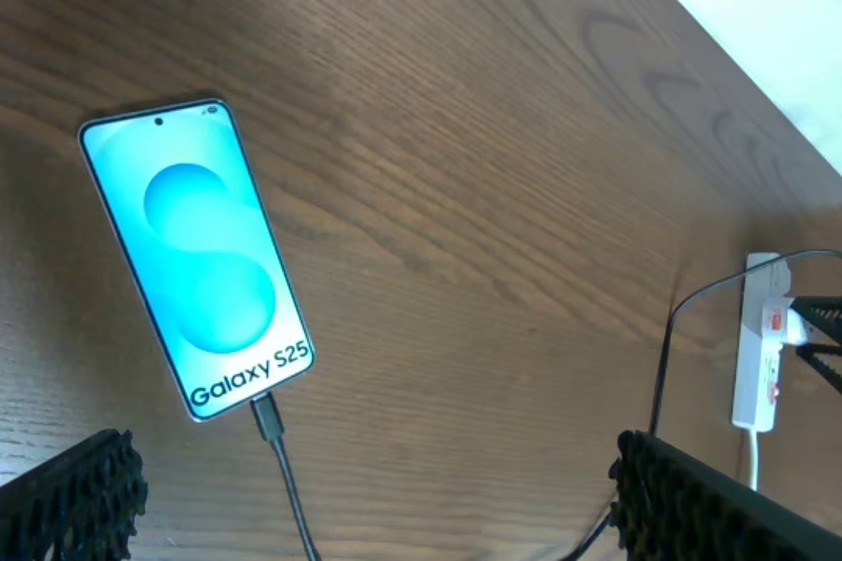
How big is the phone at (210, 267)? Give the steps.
Physical span ≈ 14.5 cm
Edges: (148, 111), (261, 392)
Span in pixels = √((261 - 148)² + (392 - 111)²) = 303 px
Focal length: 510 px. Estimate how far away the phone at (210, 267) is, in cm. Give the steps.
Depth = focal length × physical span / span in pixels = 510 × 14.5 / 303 = 24.4 cm
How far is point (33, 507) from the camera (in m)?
0.069
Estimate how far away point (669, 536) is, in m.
0.083
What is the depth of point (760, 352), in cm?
57.5
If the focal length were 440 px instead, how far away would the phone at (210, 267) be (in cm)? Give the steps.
Depth = focal length × physical span / span in pixels = 440 × 14.5 / 303 = 21.1 cm
